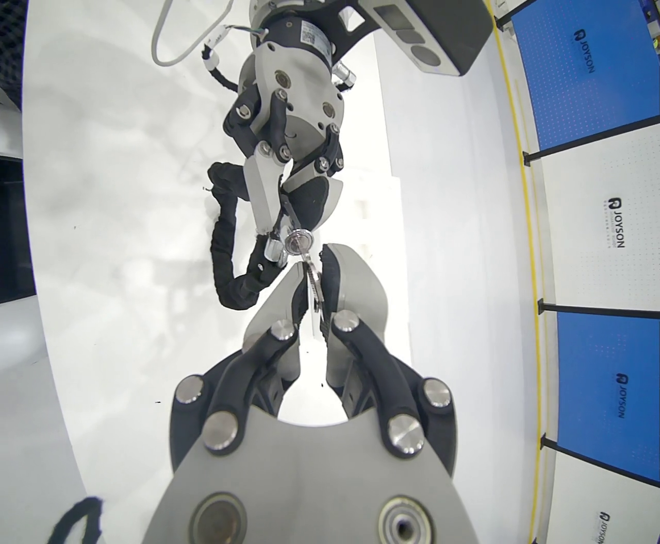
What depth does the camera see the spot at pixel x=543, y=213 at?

7.4 ft.

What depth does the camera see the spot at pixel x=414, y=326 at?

4.9 ft.

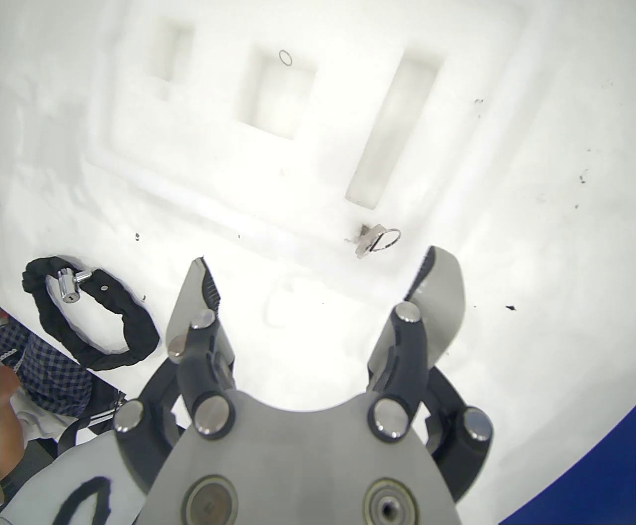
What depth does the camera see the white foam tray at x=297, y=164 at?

0.6 ft.

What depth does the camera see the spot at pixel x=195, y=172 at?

0.6 ft.

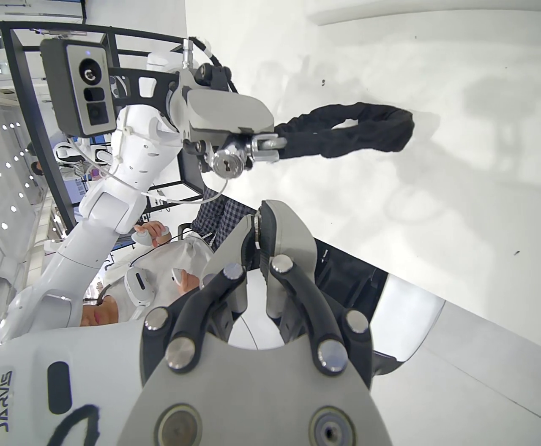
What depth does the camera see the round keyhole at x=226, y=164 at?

0.4 ft.

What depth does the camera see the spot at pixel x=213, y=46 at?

1.6 ft.

